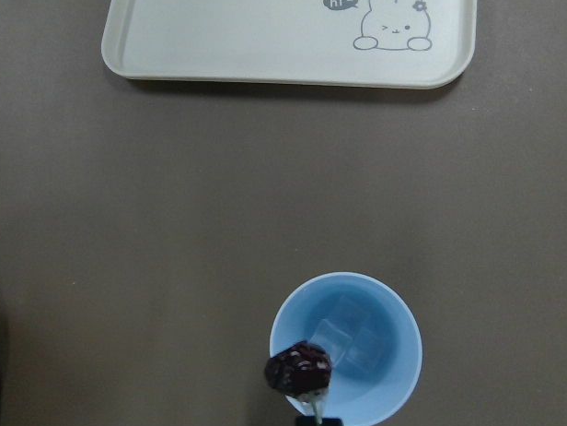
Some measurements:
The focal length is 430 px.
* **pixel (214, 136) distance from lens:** 34.5 cm
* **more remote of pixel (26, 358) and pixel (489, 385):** pixel (26, 358)
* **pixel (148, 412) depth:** 31.0 cm
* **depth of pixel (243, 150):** 33.8 cm
